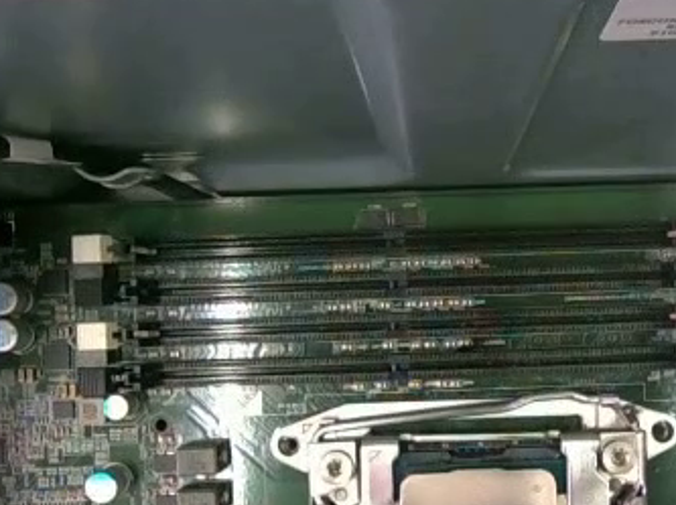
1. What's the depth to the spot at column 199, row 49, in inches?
4.6
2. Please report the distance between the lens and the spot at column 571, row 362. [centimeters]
19.4
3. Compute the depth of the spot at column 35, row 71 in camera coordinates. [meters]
0.127
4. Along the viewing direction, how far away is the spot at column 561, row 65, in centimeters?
11.1
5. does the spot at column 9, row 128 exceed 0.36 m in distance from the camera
nope
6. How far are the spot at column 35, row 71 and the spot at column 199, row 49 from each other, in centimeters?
2.7
